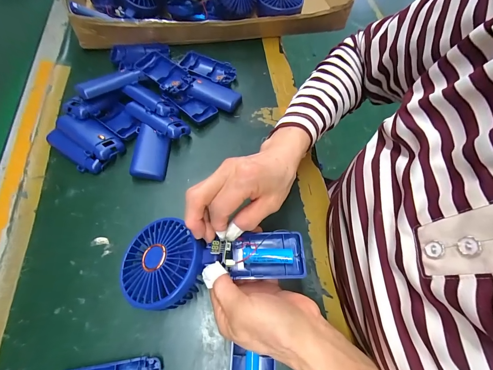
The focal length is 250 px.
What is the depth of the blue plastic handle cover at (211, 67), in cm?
42.6
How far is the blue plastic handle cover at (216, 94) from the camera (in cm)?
39.8
